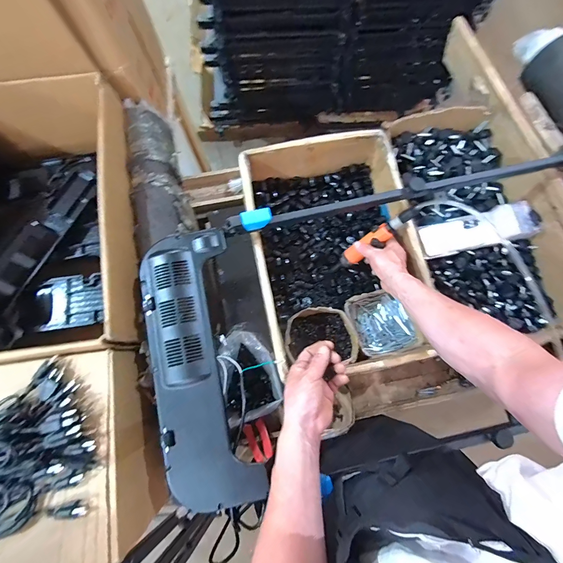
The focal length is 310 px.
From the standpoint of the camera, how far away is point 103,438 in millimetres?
513

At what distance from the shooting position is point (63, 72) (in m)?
0.723

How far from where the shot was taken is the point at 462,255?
0.754 m

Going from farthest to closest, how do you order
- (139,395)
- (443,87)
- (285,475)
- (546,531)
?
1. (443,87)
2. (139,395)
3. (285,475)
4. (546,531)

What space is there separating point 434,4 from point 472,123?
0.759 metres

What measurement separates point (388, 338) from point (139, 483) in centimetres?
59.5

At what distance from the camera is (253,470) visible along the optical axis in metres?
0.513

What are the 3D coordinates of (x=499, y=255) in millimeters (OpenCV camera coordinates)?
(525, -61, 734)

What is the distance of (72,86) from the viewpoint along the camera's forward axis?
2.467ft

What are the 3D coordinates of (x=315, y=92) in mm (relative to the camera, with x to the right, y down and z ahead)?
(159, -884, 1426)

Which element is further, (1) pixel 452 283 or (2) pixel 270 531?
(1) pixel 452 283

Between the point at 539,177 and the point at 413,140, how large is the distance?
11.78 inches

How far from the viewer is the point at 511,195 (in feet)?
2.618

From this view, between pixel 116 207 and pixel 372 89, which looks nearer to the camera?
pixel 116 207

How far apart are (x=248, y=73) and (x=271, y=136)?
0.290 metres

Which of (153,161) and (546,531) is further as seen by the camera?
(153,161)

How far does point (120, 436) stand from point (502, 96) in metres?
1.096

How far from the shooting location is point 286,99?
4.853 feet

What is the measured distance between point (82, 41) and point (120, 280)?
18.09 inches

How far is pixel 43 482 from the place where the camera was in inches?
20.13

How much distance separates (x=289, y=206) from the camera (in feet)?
2.593

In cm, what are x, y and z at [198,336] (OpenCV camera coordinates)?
(-15.0, 9.9, 55.1)

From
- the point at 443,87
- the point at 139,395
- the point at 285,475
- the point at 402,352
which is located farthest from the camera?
the point at 443,87
